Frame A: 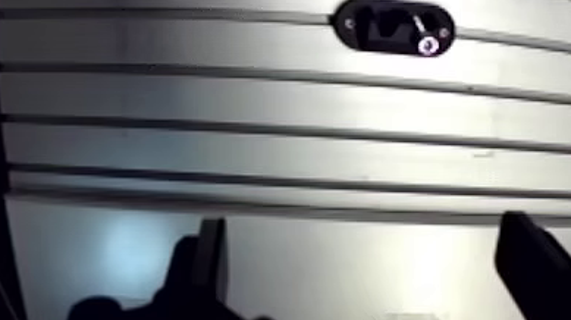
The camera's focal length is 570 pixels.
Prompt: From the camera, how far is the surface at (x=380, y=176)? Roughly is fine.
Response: about 52 centimeters

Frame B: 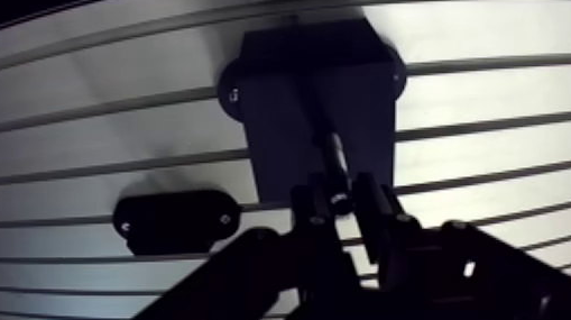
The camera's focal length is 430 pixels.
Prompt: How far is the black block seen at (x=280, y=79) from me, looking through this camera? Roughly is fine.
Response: about 19 centimeters

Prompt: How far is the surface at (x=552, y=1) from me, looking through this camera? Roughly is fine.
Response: about 23 centimeters

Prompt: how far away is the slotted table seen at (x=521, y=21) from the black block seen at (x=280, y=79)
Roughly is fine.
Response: about 18 centimeters

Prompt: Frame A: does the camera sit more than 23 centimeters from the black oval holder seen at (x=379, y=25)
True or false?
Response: true

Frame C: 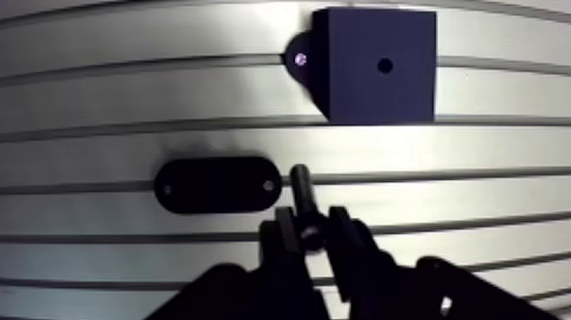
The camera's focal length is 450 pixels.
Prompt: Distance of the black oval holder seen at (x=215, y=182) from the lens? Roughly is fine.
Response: about 36 centimeters

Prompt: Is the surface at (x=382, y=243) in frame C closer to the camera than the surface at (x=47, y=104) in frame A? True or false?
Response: true

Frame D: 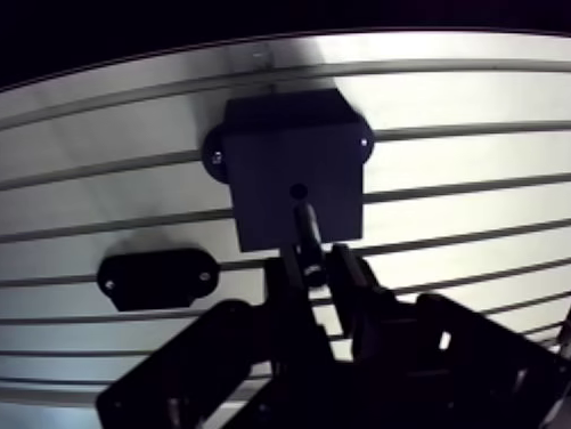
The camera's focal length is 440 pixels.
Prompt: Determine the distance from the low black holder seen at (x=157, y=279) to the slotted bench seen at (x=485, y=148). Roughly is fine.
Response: about 28 centimeters

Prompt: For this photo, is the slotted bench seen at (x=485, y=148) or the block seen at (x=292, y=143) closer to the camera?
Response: the block

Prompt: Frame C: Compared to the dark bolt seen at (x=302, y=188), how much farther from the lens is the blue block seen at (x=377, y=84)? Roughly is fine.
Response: about 9 centimeters

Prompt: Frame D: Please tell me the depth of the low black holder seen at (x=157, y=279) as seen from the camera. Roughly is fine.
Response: about 34 centimeters

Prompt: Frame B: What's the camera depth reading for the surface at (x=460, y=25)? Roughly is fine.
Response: about 25 centimeters

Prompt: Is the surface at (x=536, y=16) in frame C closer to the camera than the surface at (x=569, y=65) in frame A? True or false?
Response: true

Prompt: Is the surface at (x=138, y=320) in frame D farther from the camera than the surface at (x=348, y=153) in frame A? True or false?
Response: false

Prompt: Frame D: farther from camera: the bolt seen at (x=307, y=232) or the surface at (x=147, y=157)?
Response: the surface at (x=147, y=157)

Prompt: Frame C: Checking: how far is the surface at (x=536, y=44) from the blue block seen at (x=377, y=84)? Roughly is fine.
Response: about 19 centimeters

